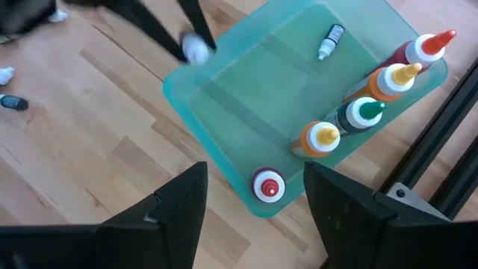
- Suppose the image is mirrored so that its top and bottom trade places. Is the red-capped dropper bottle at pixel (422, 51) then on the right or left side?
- right
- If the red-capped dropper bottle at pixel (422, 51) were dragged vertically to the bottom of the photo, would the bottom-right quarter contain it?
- yes
